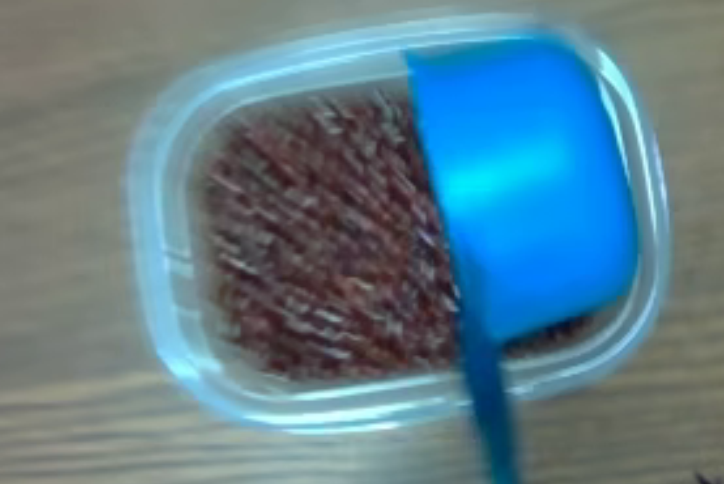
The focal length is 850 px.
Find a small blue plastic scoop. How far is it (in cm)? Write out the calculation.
Pixel: (510, 113)
Edges: (462, 290), (637, 257)
Size in pixels = √((637 - 462)² + (290 - 257)²) = 178 px
Physical size ≈ 4.9 cm
Distance from the camera = focal length × physical size / size in pixels = 850 × 4.9 / 178 = 23.4 cm
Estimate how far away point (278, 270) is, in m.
0.28
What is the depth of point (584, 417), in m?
0.33
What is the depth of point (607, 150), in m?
0.22
